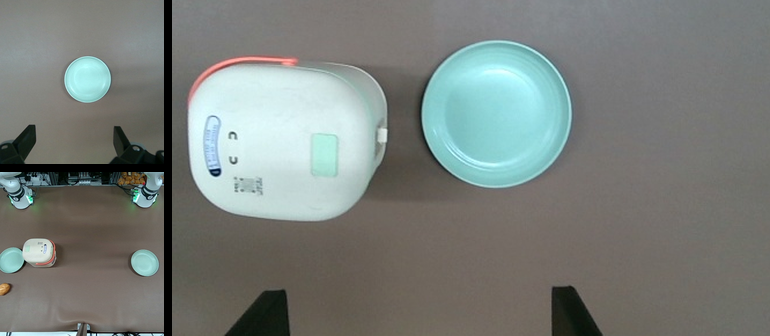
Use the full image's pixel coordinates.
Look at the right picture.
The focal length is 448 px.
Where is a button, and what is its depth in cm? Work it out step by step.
Location: (326, 155)
Opposite edges: (324, 133), (324, 176)
Apparent span = 176 - 133 = 43 px
Physical span ≈ 4.4 cm
Distance = focal length × physical span / apparent span = 448 × 4.4 / 43 = 45.8 cm
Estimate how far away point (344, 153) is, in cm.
45.2
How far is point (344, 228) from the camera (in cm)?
66.4
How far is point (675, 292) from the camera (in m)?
0.668
